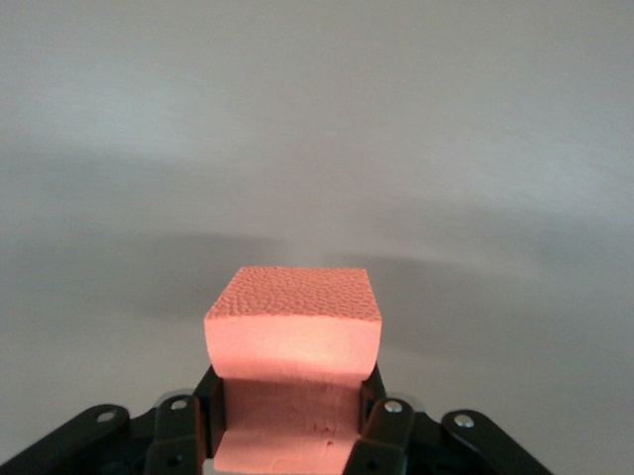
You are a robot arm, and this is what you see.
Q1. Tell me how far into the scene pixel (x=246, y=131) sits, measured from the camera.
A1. 28.1 cm

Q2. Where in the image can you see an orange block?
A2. (x=293, y=332)

